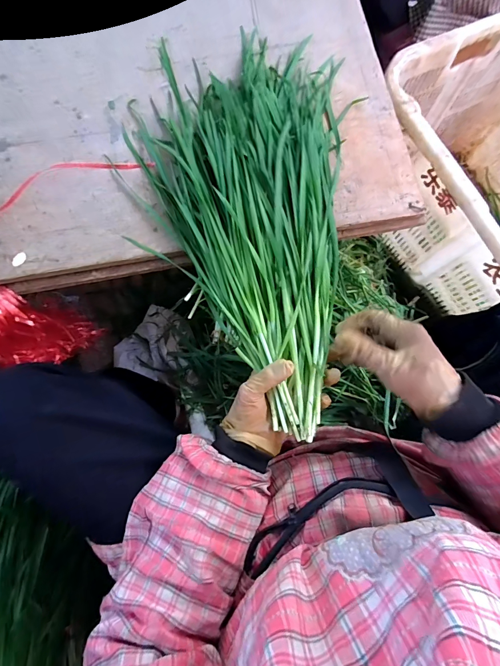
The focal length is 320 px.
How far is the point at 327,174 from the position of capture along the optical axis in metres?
0.440

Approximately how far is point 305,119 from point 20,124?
0.411m

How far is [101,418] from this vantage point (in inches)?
13.82

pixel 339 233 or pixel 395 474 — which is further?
pixel 339 233

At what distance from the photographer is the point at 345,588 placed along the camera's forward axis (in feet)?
0.678

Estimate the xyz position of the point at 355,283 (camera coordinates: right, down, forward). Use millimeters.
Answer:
(177, -84, 532)

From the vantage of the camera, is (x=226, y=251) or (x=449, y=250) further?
(x=449, y=250)

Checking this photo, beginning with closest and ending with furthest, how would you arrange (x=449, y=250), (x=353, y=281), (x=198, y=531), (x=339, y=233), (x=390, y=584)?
(x=390, y=584) → (x=198, y=531) → (x=339, y=233) → (x=353, y=281) → (x=449, y=250)

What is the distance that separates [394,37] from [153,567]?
1105mm

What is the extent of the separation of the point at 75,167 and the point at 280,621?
0.541 m

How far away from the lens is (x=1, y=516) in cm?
48.7

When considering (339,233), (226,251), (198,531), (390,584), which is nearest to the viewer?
(390,584)

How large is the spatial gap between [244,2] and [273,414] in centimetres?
64.3

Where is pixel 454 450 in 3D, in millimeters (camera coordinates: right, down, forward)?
(182, 104, 283)

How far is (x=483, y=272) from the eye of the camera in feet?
1.772

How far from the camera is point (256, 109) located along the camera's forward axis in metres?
0.429

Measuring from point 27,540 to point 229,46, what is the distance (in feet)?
2.705

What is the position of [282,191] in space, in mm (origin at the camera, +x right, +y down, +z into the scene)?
(39, -173, 389)

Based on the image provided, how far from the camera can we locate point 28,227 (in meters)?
0.425

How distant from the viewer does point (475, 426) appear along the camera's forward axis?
0.271 meters

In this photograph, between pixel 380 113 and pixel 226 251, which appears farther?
pixel 380 113

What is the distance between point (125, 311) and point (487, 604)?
0.786m

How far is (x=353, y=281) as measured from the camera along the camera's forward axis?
53.5cm
